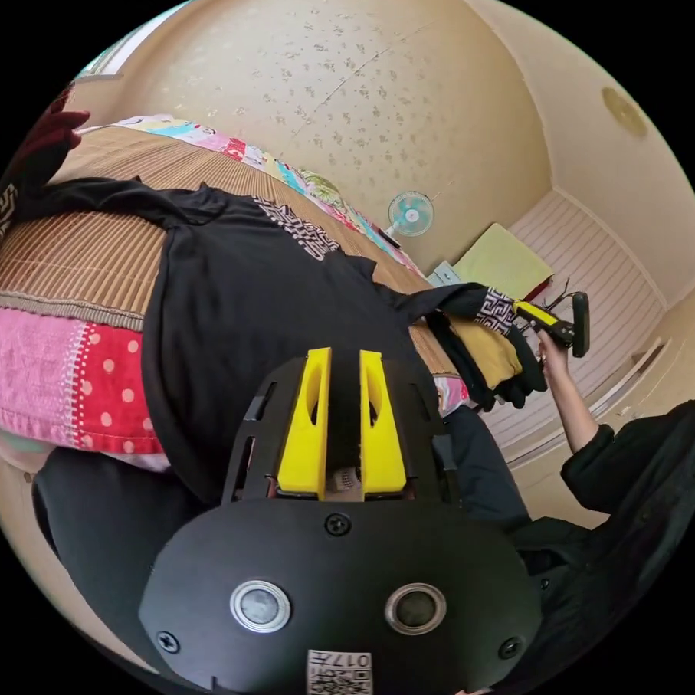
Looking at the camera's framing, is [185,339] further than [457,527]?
Yes

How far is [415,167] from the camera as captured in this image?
5.253 ft

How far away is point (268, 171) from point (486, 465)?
56.31 inches

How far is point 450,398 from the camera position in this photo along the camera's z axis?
56.4cm

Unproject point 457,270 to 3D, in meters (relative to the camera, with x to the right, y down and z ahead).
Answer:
(1.479, -1.049, 2.608)

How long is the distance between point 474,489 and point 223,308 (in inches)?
23.96

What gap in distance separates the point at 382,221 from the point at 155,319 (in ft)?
7.645

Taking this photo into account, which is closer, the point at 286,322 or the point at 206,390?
the point at 206,390

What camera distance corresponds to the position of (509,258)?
2.108 meters

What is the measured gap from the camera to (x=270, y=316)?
234 mm

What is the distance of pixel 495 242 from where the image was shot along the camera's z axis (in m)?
2.238

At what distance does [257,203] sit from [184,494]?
553 mm

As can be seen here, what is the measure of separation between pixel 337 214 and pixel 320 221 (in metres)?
0.517

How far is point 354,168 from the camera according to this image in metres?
1.513

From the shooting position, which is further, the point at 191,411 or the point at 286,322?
the point at 286,322

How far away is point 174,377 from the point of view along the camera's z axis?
13.0 centimetres

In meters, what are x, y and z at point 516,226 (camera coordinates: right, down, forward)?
(2.469, -1.801, 2.310)

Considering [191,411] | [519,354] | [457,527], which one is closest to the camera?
[457,527]

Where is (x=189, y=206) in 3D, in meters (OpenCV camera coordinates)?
(-0.267, -0.242, 0.265)

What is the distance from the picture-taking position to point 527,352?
753 mm

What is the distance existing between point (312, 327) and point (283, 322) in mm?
41

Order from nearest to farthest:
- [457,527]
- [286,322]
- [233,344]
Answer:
[457,527], [233,344], [286,322]

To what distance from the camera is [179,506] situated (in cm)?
11.4
